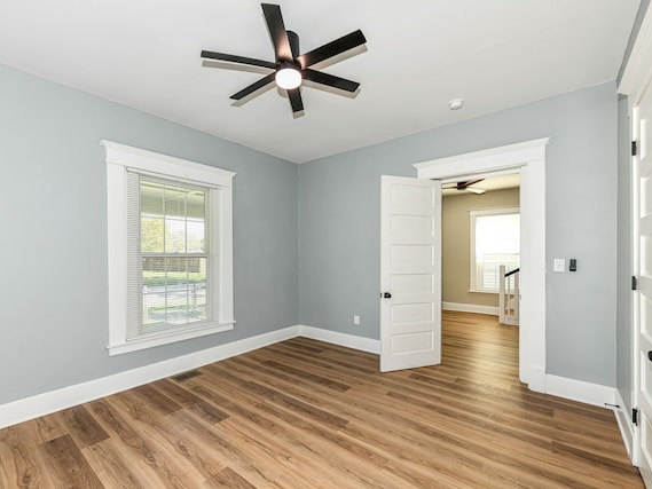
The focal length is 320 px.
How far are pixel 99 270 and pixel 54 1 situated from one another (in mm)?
2059

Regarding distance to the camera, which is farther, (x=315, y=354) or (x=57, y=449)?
(x=315, y=354)

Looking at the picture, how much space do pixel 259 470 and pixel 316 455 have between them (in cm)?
38

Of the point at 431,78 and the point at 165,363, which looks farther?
the point at 165,363

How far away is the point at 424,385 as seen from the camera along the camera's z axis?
128 inches

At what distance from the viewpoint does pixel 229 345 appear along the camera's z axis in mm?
4015

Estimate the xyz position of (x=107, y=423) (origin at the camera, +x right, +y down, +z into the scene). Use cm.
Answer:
(-173, 141, 242)

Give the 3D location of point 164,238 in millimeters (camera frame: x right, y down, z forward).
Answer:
(-1798, -63, 3434)

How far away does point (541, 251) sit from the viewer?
10.2 feet

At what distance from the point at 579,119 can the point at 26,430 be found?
17.2 ft

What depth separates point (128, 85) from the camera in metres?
2.72

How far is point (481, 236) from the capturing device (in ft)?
24.0

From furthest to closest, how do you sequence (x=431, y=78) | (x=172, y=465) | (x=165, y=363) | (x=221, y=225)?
(x=221, y=225) > (x=165, y=363) > (x=431, y=78) > (x=172, y=465)

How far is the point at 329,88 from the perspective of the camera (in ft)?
8.44

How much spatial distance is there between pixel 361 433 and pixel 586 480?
4.34ft

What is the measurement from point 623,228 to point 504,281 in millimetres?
4193

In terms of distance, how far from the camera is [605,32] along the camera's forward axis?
2228mm

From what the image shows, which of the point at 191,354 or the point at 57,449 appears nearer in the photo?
the point at 57,449

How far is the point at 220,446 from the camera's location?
7.14 feet

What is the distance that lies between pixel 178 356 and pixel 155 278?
0.92 metres

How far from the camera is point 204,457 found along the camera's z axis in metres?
2.05

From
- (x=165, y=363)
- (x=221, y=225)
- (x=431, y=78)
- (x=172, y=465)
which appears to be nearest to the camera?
(x=172, y=465)

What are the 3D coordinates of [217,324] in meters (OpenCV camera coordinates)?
(-1.36, 1.00, 3.89)
